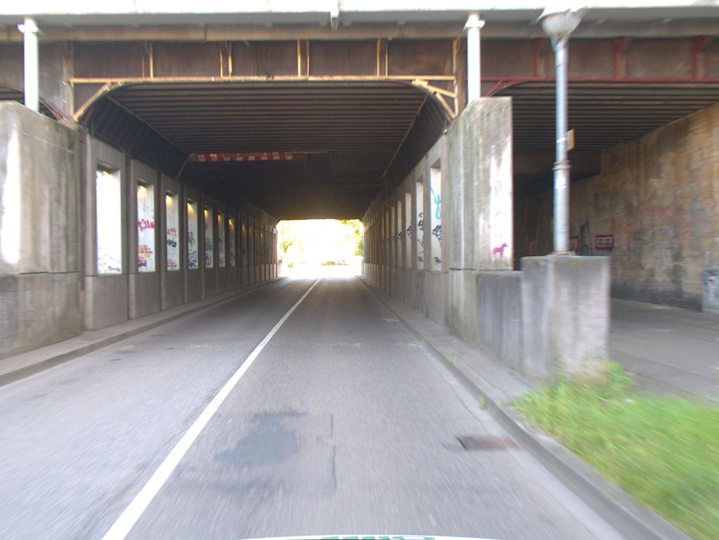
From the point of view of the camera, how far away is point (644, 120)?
1897cm

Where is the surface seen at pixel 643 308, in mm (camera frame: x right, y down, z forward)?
(6844, 873, 17723)

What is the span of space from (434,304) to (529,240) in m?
16.9

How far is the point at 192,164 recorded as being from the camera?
2362cm

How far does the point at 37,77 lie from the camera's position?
12.6 metres

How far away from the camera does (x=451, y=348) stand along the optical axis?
467 inches

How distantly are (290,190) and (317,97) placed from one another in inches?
728

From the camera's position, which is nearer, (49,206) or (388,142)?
(49,206)

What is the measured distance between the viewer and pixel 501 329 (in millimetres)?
9911

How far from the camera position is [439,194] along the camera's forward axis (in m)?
17.0

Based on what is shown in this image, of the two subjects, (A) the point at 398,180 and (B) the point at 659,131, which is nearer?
(B) the point at 659,131

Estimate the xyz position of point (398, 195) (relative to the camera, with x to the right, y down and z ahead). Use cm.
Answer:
(140, -256, 2599)

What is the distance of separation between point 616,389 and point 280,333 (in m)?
8.85

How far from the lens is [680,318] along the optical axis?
49.0 feet

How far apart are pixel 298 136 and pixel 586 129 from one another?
26.2 feet

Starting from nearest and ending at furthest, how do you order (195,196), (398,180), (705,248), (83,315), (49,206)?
1. (49,206)
2. (83,315)
3. (705,248)
4. (195,196)
5. (398,180)

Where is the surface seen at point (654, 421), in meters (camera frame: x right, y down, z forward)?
(2.13, 1.05, 5.31)

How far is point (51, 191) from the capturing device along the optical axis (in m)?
12.5

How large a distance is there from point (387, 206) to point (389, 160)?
619 cm

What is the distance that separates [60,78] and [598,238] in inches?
678

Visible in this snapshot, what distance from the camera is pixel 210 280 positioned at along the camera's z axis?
28221mm

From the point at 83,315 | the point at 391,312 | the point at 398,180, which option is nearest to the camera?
the point at 83,315

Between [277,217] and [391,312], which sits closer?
[391,312]
